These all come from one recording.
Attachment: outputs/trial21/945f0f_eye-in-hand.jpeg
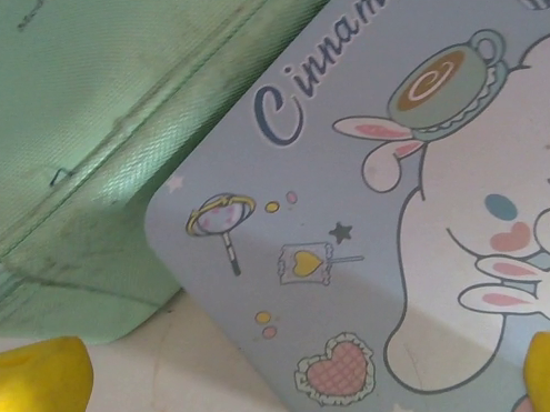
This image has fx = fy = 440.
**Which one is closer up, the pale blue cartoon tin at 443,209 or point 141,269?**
the pale blue cartoon tin at 443,209

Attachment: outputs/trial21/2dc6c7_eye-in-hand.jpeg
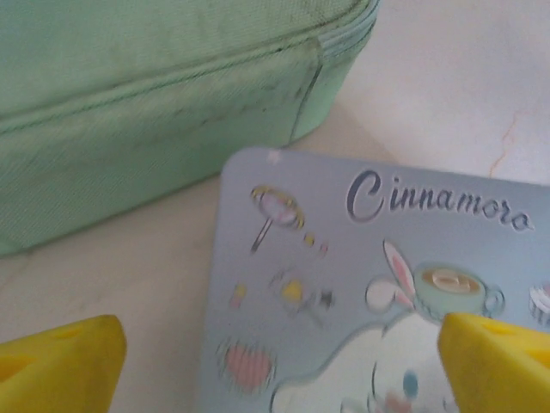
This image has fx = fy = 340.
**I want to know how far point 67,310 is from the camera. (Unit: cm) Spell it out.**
seventeen centimetres

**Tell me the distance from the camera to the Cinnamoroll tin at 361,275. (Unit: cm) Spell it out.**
twelve centimetres

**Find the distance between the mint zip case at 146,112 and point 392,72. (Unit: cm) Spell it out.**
twenty centimetres

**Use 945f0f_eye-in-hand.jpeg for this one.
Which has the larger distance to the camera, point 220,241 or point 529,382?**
point 220,241

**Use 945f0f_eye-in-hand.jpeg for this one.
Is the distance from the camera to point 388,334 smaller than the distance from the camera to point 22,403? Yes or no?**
no

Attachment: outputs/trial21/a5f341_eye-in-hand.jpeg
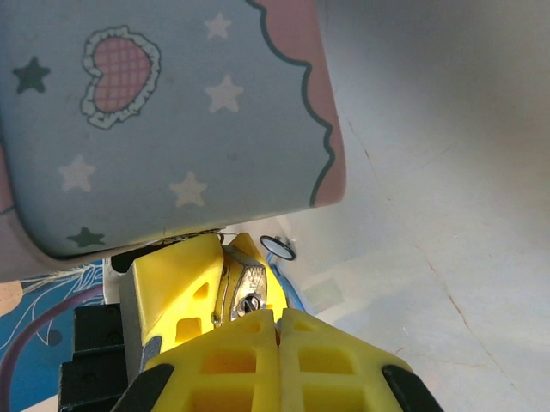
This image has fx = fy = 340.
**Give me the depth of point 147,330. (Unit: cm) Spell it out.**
eleven centimetres

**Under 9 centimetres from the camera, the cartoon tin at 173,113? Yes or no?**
yes

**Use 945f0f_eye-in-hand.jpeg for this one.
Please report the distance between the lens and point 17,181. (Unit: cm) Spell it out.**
fourteen centimetres

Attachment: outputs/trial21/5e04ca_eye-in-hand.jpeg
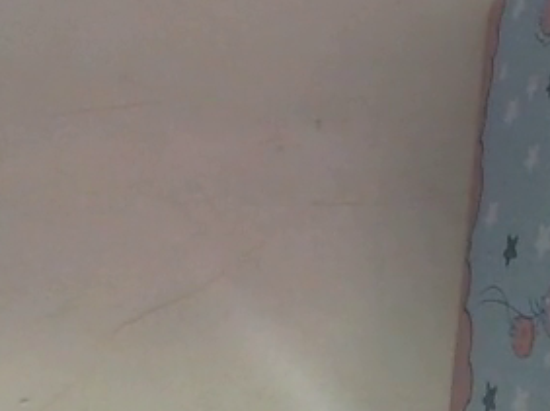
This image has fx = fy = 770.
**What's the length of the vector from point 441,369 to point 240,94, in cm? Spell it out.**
eight centimetres

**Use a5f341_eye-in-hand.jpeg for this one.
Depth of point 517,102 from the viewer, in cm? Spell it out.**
eight centimetres

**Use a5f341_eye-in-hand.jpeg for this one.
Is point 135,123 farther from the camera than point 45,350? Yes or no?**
no

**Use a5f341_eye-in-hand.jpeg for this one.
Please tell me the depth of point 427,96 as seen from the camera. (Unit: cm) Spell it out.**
eleven centimetres

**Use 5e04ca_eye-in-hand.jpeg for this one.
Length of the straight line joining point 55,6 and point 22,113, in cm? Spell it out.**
three centimetres

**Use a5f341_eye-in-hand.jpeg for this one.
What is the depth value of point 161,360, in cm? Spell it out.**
seven centimetres

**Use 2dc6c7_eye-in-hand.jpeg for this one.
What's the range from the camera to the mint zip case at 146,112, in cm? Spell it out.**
thirteen centimetres

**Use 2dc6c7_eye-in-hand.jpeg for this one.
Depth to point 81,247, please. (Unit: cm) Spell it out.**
eighteen centimetres

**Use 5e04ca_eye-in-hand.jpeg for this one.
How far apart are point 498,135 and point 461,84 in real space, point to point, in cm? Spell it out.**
two centimetres

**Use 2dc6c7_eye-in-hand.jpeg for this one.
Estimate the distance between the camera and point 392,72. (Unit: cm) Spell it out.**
twenty-five centimetres

